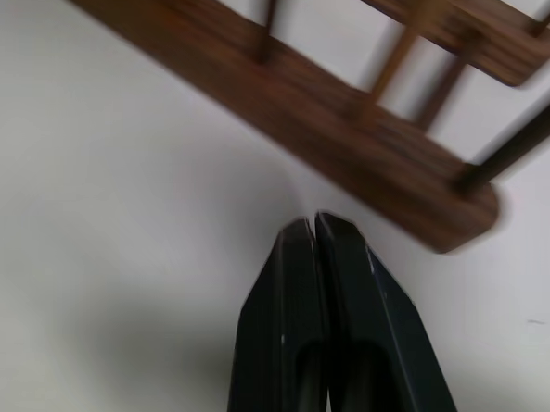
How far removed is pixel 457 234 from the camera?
0.382 ft

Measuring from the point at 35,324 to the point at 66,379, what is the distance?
0.017m

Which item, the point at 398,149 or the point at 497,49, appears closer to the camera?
the point at 398,149

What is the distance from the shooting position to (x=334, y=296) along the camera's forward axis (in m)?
0.065

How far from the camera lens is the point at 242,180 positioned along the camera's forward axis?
12.6 cm

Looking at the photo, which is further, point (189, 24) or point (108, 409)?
point (189, 24)

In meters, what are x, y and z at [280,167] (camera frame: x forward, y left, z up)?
(0.132, -0.002, 0.014)

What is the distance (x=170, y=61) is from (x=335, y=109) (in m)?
0.070

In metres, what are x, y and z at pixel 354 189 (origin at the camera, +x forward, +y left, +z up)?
(0.129, -0.028, 0.006)

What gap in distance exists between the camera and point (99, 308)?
0.330 feet

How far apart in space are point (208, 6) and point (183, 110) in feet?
0.126

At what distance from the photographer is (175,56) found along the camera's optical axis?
0.137 meters

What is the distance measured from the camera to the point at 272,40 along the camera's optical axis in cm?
11.9

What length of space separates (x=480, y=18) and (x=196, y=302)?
0.173 m

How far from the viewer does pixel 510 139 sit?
0.302 ft

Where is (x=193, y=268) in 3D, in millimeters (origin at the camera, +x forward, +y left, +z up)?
(109, 24, -19)

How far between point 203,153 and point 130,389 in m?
0.075

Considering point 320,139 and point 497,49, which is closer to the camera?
point 320,139

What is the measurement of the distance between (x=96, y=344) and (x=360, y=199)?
0.305ft

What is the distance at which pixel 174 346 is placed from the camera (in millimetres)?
97

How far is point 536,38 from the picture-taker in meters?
0.164
